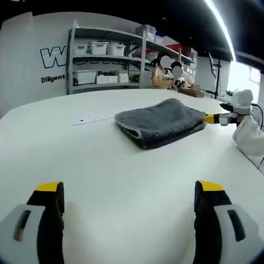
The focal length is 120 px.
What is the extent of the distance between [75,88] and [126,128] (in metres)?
1.93

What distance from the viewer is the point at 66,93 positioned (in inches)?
82.81

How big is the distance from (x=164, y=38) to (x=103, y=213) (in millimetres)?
4696

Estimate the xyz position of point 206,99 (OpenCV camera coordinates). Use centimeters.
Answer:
(89.2, -38.1, 114.4)

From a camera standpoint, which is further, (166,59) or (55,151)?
(166,59)

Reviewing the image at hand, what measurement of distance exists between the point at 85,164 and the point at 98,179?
42 millimetres

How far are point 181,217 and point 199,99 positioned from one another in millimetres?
1180

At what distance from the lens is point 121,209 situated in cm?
12.1

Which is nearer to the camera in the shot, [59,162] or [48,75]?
[59,162]

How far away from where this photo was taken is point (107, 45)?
1.76m

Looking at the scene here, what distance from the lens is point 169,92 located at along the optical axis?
1130mm

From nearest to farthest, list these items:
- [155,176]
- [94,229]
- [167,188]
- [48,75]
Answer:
[94,229]
[167,188]
[155,176]
[48,75]

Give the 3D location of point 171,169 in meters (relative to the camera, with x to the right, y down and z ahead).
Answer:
(0.069, 0.066, 0.188)

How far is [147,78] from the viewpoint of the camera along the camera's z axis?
170.4 cm

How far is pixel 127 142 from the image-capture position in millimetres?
257

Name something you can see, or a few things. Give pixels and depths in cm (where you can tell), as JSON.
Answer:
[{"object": "white table", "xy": [115, 170], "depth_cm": 18.0}, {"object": "folded grey towel", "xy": [160, 121]}, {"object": "white sleeve", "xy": [263, 151]}]

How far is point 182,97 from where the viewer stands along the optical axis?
96.2 cm

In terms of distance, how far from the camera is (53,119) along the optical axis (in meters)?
0.35
